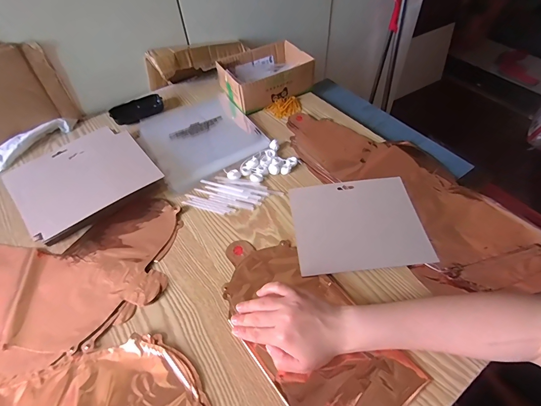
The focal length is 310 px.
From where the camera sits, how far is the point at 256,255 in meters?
0.46

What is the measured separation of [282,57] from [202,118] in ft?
0.87

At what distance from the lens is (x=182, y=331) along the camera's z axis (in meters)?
0.40

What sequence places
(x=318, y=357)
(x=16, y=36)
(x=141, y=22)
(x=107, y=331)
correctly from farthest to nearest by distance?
(x=141, y=22), (x=16, y=36), (x=107, y=331), (x=318, y=357)

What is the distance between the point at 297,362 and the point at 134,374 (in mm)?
192

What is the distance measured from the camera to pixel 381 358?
37.3 cm

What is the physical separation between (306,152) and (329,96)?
8.60 inches

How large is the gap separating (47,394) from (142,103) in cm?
56.5

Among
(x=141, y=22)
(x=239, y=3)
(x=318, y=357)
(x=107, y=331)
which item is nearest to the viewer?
(x=318, y=357)

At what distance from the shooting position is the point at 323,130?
0.63m

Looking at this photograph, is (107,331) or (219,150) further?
(219,150)

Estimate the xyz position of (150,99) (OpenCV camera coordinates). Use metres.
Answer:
(-0.273, -0.233, 0.713)

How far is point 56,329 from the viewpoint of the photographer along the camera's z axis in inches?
16.25

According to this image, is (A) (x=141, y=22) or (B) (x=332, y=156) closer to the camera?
(B) (x=332, y=156)

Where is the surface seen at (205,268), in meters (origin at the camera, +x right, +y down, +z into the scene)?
(-0.094, 0.095, 0.458)

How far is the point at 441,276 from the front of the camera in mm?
435

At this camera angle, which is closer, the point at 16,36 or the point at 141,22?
the point at 16,36

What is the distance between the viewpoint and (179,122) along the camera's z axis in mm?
675

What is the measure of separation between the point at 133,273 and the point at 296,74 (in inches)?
19.96

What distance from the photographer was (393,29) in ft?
3.70

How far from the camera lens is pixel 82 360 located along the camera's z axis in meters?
0.39

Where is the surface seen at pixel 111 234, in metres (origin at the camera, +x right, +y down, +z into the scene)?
(-0.250, 0.049, 0.496)

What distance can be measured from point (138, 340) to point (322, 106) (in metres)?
0.56
